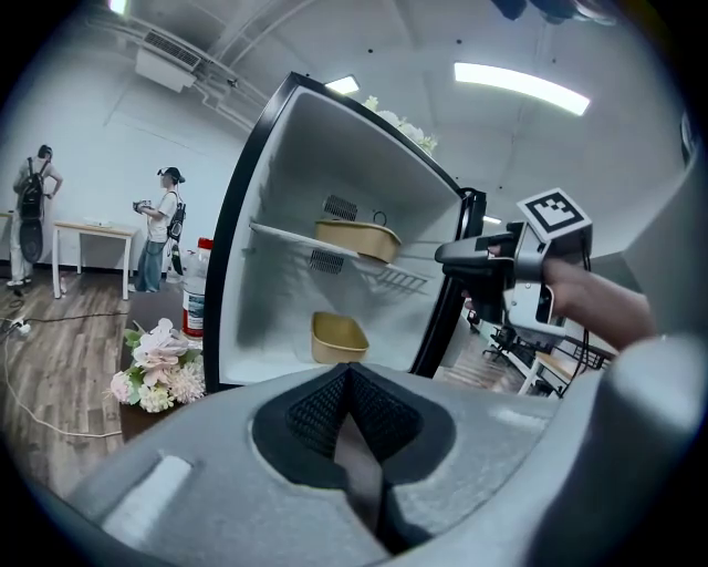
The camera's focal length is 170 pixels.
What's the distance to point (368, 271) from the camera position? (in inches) Roughly 19.6 inches.
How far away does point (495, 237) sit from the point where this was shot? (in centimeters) Roughly 16.0 centimeters.
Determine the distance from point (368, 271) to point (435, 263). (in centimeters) Roughly 19.9 centimeters.
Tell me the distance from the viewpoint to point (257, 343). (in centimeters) Roughly 28.1 centimeters.
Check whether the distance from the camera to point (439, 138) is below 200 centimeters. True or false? False.
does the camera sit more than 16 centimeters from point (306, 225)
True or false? True.
